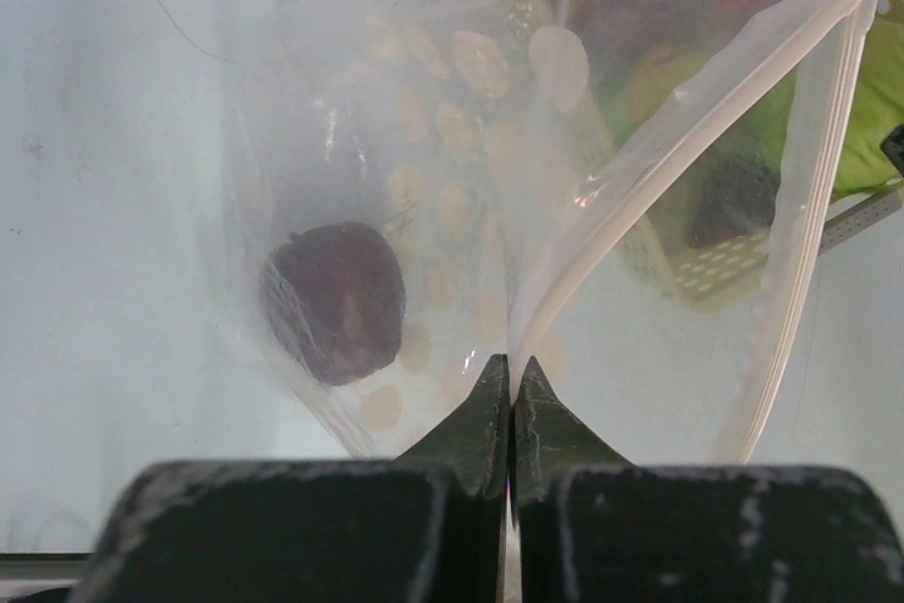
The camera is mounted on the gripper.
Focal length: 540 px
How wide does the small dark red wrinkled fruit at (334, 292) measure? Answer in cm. 8.3 centimetres
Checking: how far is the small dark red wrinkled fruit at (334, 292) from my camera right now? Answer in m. 0.325 metres
